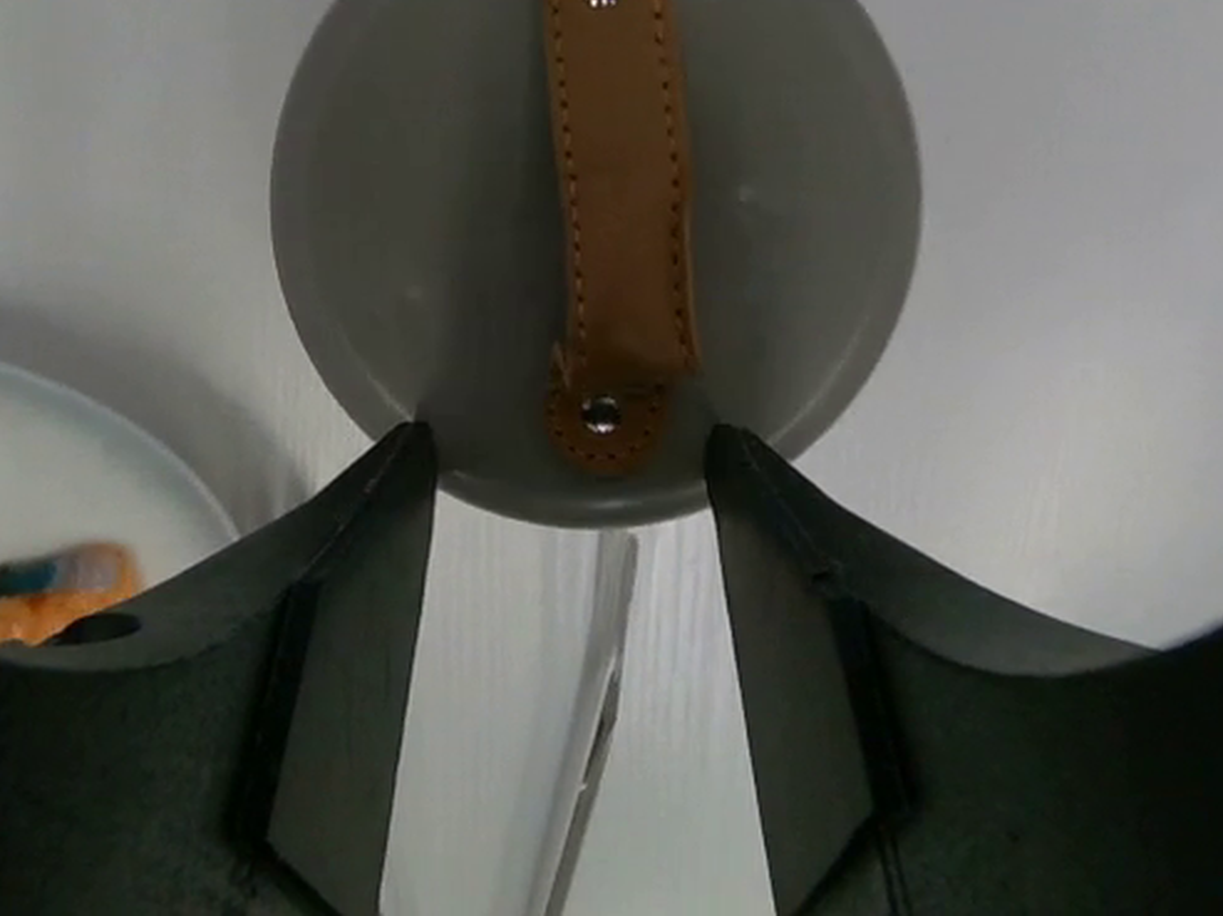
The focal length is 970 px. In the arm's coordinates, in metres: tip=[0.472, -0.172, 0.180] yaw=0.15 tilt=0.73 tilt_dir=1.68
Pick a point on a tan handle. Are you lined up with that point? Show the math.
Tan handle: at (628, 346)
Spot straight below the gripper: (579, 454)
Gap right in the picture ≈ 0.007 m
Gap up in the picture ≈ 0.018 m
Picture right, in the arm's axes = (cos(yaw), sin(yaw)) = (cos(0.15), sin(0.15)) = (0.989, 0.149)
Picture up, in the arm's axes = (-sin(yaw), cos(yaw)) = (-0.149, 0.989)
Move = gap right × picture right + gap up × picture up = 0.007 × (0.989, 0.149) + 0.018 × (-0.149, 0.989) = (0.004, 0.019) m
New position = tip + move = (0.472, -0.172) + (0.004, 0.019) = (0.476, -0.153) m
Length of the move = √(0.004² + 0.019²) = 0.019 m
Lined up (within 0.02 m)? 0.019 < 0.02, so yes
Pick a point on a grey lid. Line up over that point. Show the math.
Grey lid: at (415, 160)
Spot straight below the gripper: (579, 454)
Gap right in the picture ≈ -0.025 m
Gap up in the picture ≈ 0.044 m
Picture right, in the arm's axes = (cos(yaw), sin(yaw)) = (cos(0.15), sin(0.15)) = (0.989, 0.149)
Picture up, in the arm's axes = (-sin(yaw), cos(yaw)) = (-0.149, 0.989)
Move = gap right × picture right + gap up × picture up = -0.025 × (0.989, 0.149) + 0.044 × (-0.149, 0.989) = (-0.031, 0.040) m
New position = tip + move = (0.472, -0.172) + (-0.031, 0.040) = (0.441, -0.132) m
Length of the move = √((-0.031)² + 0.040²) = 0.051 m
Lined up already (within 0.02 m)? 0.051 ≥ 0.02, so no
